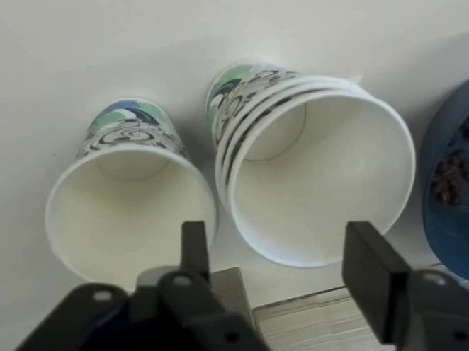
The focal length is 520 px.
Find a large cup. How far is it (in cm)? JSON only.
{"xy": [299, 127], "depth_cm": 34.3}
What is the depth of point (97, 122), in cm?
33.0
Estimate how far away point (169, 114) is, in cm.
36.2
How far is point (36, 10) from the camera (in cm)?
32.1
